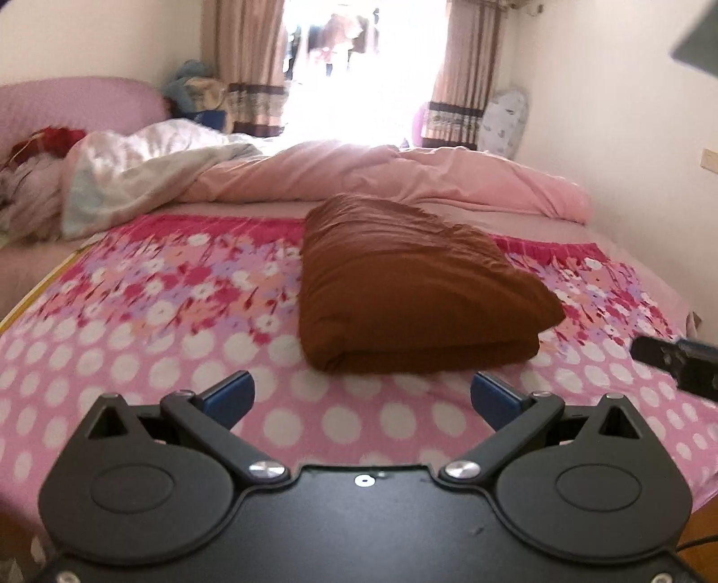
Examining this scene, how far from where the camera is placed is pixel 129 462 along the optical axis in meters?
0.050

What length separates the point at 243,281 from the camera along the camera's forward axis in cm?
47.2

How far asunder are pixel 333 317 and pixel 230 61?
248.6 cm

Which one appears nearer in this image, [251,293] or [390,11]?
[251,293]

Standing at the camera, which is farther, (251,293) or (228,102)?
(228,102)

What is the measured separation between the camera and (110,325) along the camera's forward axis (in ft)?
1.077

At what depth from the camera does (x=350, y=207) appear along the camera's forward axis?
1.558 ft

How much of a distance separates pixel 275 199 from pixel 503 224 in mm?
636

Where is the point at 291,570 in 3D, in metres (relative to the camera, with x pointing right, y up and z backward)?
(-0.011, -0.041, -0.035)

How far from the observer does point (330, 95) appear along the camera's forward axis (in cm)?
266.4

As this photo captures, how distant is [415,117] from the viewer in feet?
8.036

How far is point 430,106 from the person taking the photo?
2.246 m

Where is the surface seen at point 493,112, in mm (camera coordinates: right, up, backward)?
(992, 1406, -2169)

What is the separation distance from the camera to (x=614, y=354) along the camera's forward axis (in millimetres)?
403

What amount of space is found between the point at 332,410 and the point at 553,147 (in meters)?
2.237

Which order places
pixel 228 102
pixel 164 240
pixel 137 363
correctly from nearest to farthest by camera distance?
pixel 137 363, pixel 164 240, pixel 228 102

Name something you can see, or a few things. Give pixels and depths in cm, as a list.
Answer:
- folded brown garment (413,292): 32.1 cm
- bed (135,359): 29.7 cm
- pink quilt (404,180): 93.5 cm

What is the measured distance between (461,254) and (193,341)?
1.080 feet
